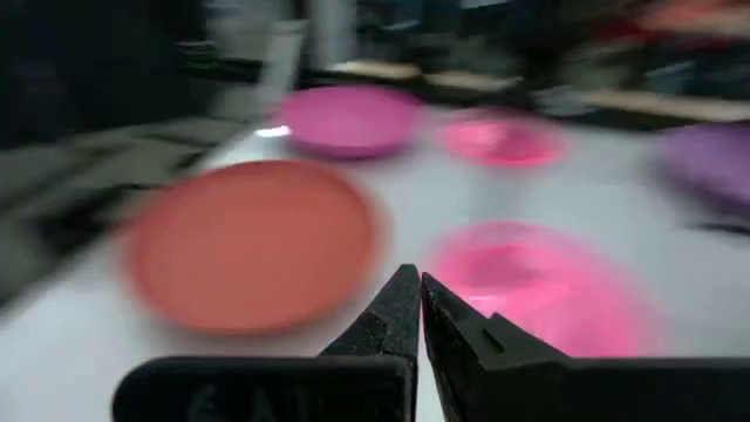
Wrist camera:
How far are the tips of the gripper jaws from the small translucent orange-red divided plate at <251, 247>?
9 inches
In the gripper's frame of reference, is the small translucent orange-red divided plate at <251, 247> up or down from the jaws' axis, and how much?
down: 3 inches
